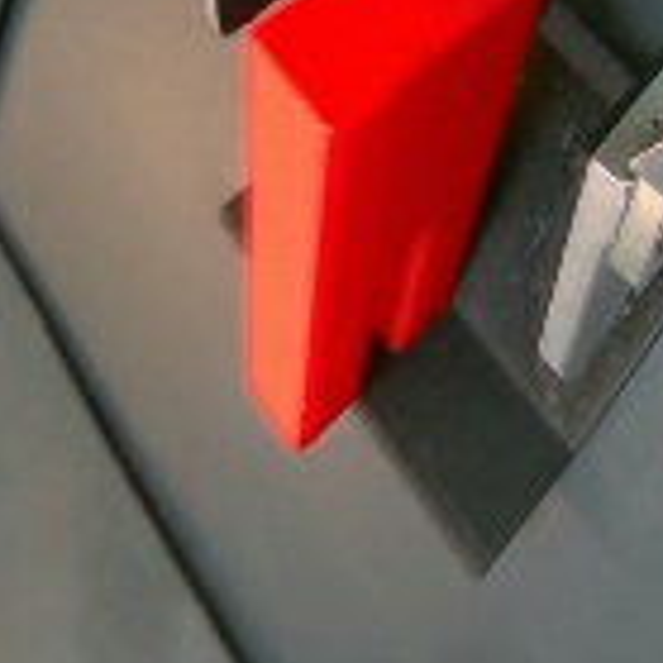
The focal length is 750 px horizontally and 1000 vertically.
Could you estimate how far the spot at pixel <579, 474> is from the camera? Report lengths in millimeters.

Roughly 225 mm.

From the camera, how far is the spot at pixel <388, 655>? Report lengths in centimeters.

The camera is 27.3 cm from the spot at pixel <388, 655>.

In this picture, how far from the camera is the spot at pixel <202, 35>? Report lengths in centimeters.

The spot at pixel <202, 35> sits about 29.1 cm away.

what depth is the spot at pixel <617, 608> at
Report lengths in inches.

8.8 in, roughly.

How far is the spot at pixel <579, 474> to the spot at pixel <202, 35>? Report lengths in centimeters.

My estimate is 18.6 cm.

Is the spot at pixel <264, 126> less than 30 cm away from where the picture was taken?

yes

